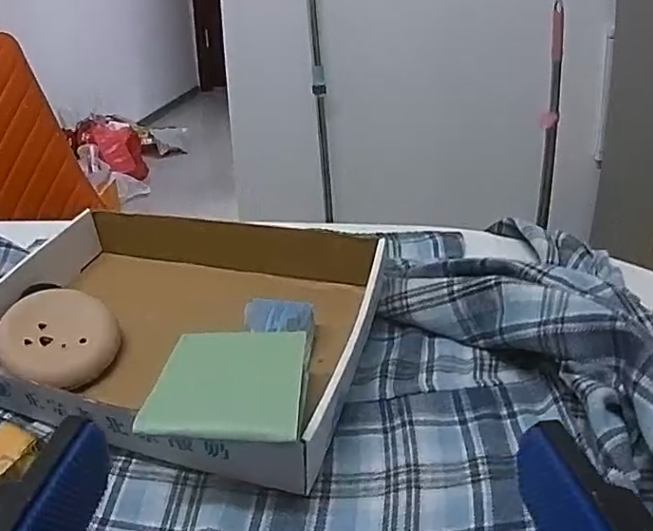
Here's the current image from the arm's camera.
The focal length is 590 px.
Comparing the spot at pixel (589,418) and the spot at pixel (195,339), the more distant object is the spot at pixel (195,339).
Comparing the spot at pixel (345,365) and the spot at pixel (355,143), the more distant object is the spot at pixel (355,143).
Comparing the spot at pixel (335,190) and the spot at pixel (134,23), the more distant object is the spot at pixel (134,23).
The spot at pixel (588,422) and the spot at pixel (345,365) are 5 in apart.
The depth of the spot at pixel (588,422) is 11 in.
